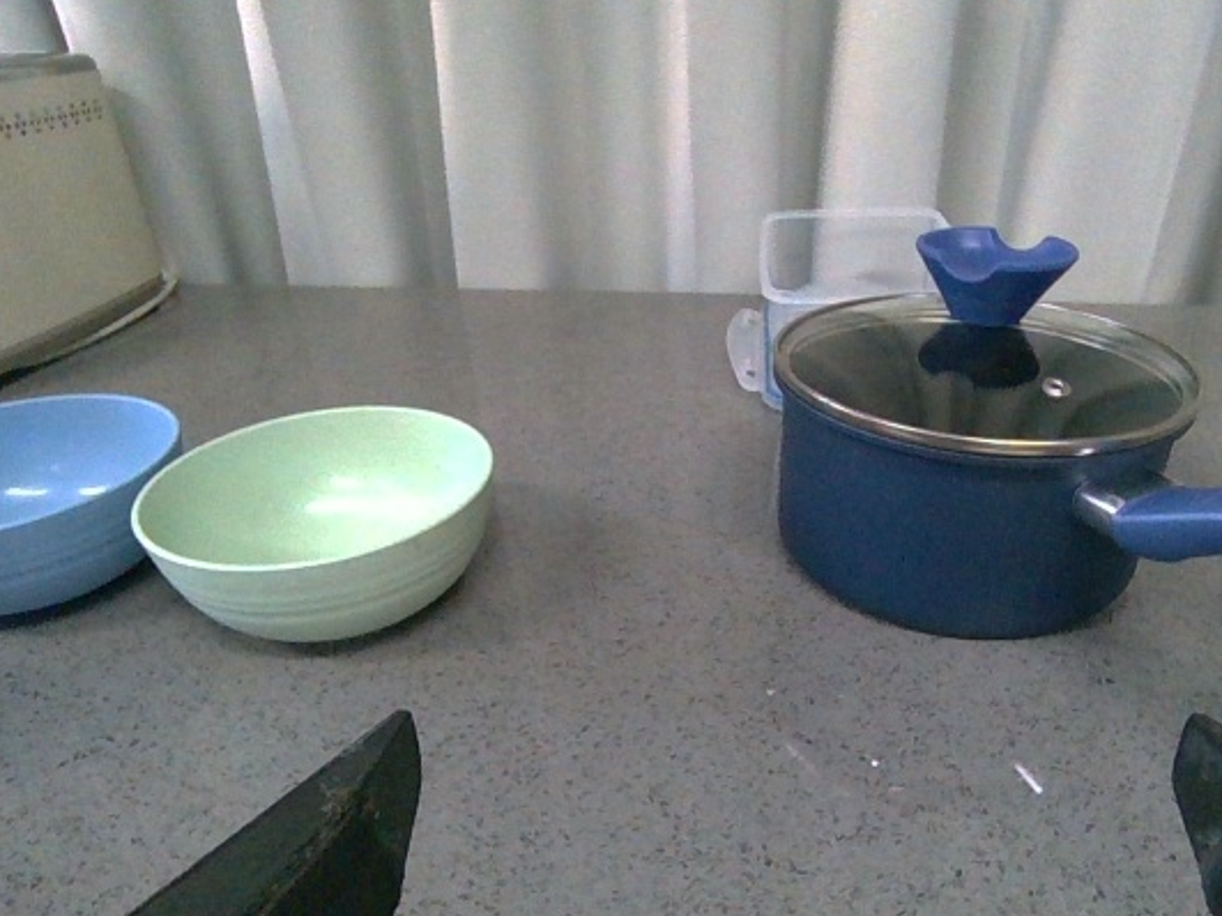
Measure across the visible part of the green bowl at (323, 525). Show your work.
Real span ≈ 12.7 cm
Edge pixels: (132, 524), (484, 524)
Span in pixels = 484 − 132 = 352 px
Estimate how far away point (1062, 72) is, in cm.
67.1
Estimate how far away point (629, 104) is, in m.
0.72
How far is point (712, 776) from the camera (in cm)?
30.4
